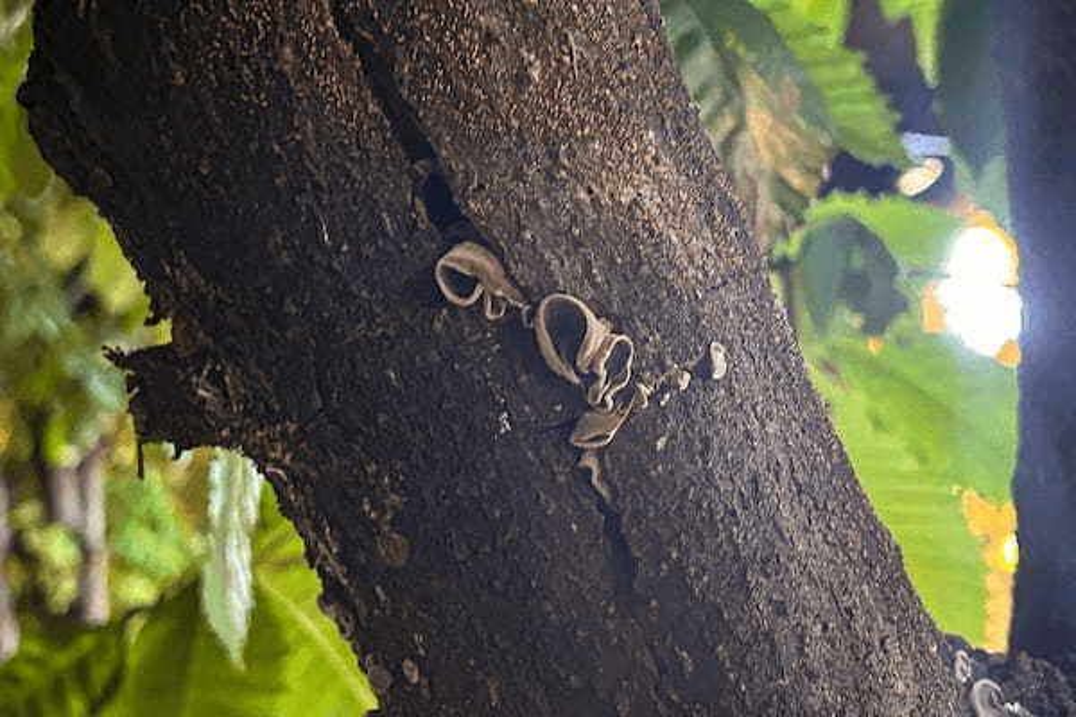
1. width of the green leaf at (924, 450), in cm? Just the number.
8.7
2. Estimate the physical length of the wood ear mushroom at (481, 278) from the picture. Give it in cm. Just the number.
2.8
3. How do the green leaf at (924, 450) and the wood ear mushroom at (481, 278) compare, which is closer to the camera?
wood ear mushroom
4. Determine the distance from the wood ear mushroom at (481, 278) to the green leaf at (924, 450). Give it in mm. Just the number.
473
